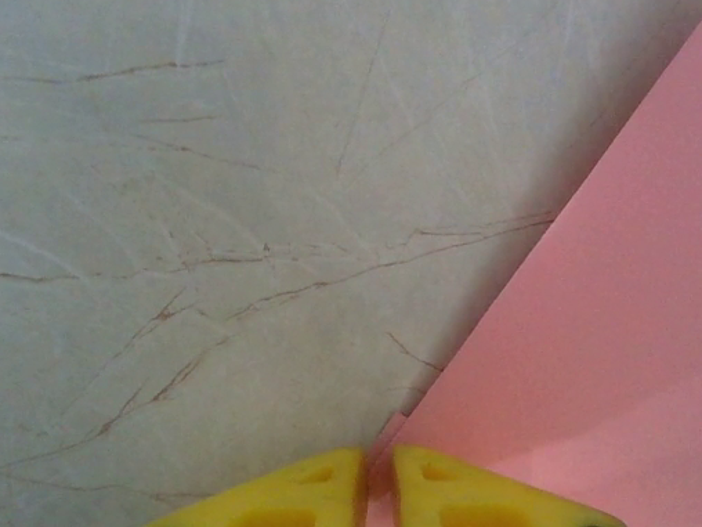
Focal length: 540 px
If I'm looking through this camera, how far away is the paper at pixel (655, 281)?
100 mm
What is the distance between the camera and the point at (68, 317)?
72 mm
Tell me how far into the scene the point at (120, 93) sits, measured from the camera.
68 mm
